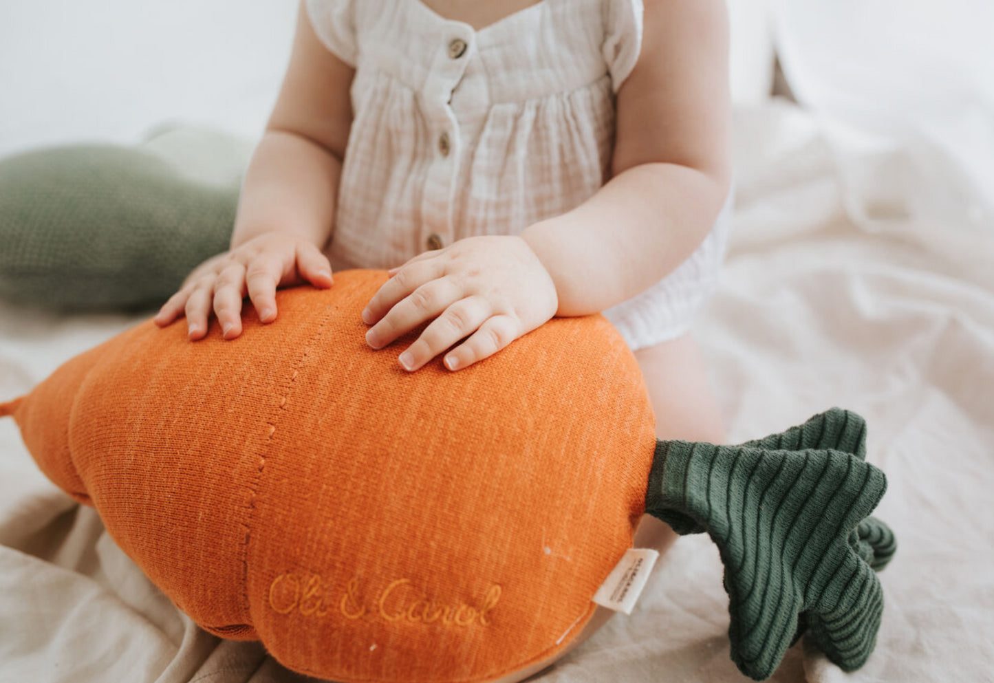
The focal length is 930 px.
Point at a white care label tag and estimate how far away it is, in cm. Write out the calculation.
Position in the image: (627, 580)
Opposite edges: (607, 606), (650, 548)
Size in the image = √((650 − 607)² + (606 − 548)²) = 72 px
Real size ≈ 3.6 cm
Depth = focal length × real size / size in the image = 930 × 3.6 / 72 = 46.5 cm
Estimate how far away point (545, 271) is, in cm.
53.4
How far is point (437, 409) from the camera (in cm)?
46.6
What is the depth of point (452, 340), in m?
0.484
